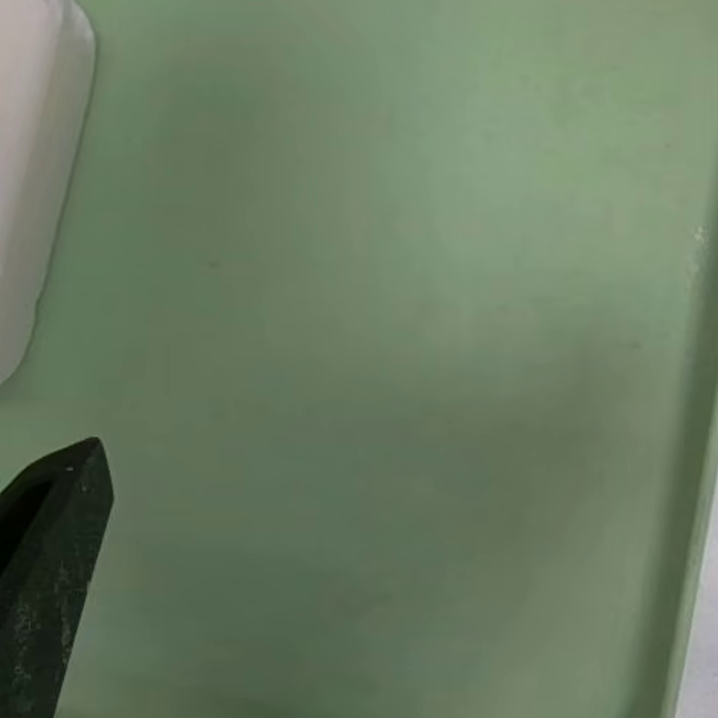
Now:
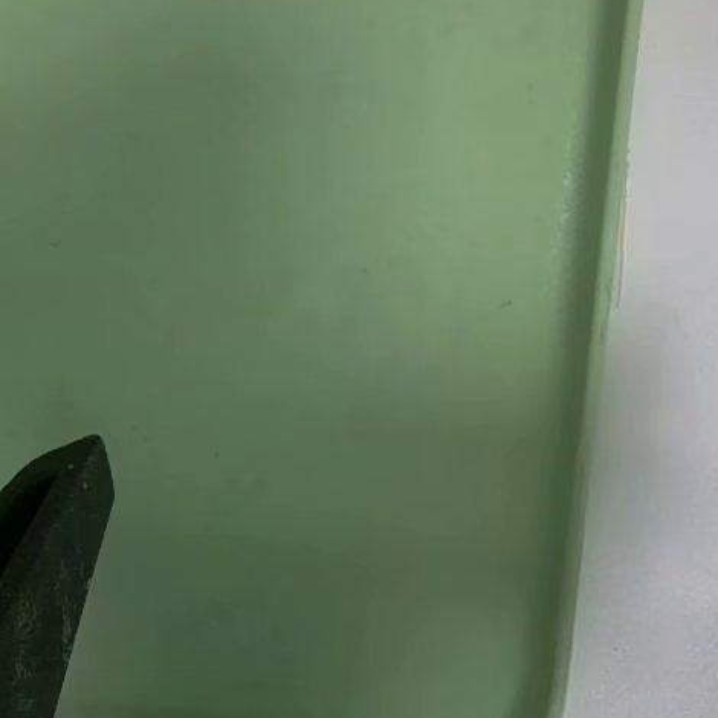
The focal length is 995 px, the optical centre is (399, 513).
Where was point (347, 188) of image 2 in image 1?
[493, 227]
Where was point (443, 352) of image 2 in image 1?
[574, 385]
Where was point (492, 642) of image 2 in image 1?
[602, 661]
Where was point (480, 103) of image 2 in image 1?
[623, 155]
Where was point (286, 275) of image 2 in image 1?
[430, 304]
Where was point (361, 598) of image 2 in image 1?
[481, 611]
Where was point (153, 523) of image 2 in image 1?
[289, 527]
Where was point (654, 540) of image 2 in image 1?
out of view
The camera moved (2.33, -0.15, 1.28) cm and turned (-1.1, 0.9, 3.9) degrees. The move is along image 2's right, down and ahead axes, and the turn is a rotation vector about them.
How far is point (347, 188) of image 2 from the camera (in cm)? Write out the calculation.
Match in image 1: (493, 227)
Lens distortion: small
Without the rotation = (493, 227) rotated by (1.1, -0.9, -3.9) degrees = (457, 201)
Disparity in x = 457 - 347 = 110 px
Pixels from centre = 457 - 399 = 58 px
Depth = (focal length * move right - pixels from centre * move ahead) / disparity = (995 * 2.33 - 58 * 1.28) / 110 = (2318.35 - 74.24) / 110 = 2244.11 / 110 = 20.4 cm
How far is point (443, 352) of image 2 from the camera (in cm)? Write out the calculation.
Match in image 1: (574, 385)
Lens distortion: small
Without the rotation = (574, 385) rotated by (1.1, -0.9, -3.9) degrees = (549, 355)
Disparity in x = 549 - 443 = 106 px
Pixels from centre = 549 - 399 = 150 px
Depth = (focal length * move right - pixels from centre * move ahead) / disparity = (995 * 2.33 - 150 * 1.28) / 106 = (2318.35 - 192) / 106 = 2126.35 / 106 = 20.1 cm
